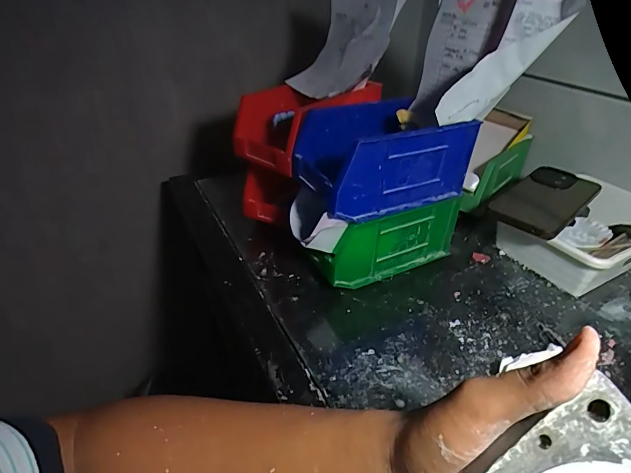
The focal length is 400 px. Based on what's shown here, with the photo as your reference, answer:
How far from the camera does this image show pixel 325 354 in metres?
0.374

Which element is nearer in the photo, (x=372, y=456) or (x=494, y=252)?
(x=372, y=456)

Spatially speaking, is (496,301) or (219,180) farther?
(219,180)

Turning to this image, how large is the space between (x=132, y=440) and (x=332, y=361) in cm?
16.8

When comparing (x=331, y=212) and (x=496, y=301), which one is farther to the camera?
(x=496, y=301)

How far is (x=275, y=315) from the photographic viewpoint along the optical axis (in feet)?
1.369

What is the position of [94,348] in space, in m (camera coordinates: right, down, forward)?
(-0.491, 0.250, 0.897)

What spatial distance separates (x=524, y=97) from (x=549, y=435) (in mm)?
505

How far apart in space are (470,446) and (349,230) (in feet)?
0.773

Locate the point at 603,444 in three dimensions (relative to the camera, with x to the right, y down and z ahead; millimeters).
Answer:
(133, 96, 185)

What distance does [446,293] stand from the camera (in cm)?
44.2

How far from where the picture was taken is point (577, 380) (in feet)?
0.588

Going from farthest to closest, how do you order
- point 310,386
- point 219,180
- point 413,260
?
point 219,180, point 413,260, point 310,386

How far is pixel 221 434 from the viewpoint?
0.864 feet

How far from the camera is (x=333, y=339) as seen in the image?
38.7 cm

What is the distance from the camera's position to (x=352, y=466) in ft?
0.779

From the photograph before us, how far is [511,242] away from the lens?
48.4 cm

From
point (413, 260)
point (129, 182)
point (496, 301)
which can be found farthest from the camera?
point (129, 182)

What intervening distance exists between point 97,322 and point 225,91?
0.564 meters

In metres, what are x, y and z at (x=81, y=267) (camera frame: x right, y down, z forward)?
(-0.466, 0.061, 0.804)

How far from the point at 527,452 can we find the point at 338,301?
25.6 cm

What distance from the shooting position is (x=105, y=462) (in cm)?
27.8

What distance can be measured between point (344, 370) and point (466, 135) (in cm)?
25.6
